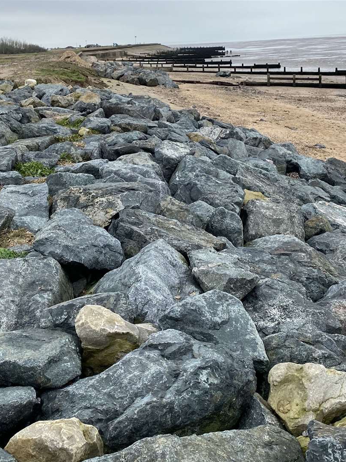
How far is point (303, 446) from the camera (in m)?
2.994
